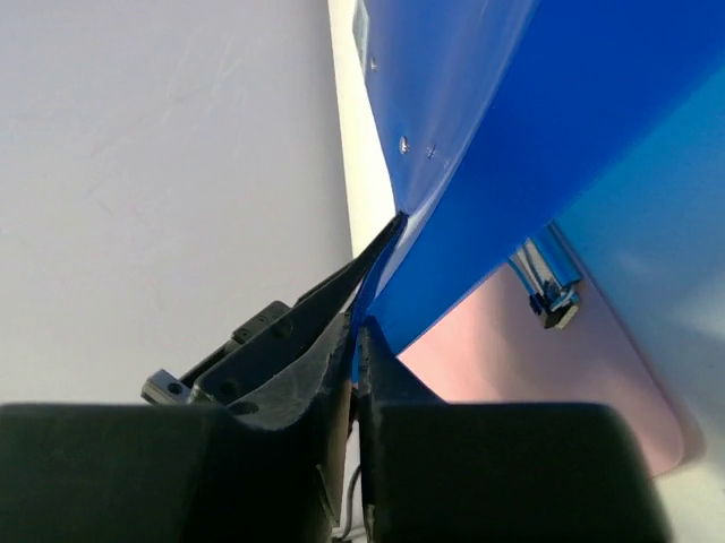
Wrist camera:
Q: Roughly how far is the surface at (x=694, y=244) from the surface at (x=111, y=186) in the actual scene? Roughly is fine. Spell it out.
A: Fifty-nine centimetres.
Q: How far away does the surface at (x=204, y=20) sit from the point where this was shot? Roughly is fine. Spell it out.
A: Fifty-one centimetres.
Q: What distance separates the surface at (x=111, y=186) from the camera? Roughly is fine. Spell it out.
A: Fifty-four centimetres.
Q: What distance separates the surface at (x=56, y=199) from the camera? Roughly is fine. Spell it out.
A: Fifty-two centimetres.
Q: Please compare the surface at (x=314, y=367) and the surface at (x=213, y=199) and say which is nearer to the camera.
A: The surface at (x=314, y=367).
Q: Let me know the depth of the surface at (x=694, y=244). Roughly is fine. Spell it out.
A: Twelve centimetres.
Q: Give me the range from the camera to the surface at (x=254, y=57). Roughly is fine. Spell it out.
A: Fifty-four centimetres.
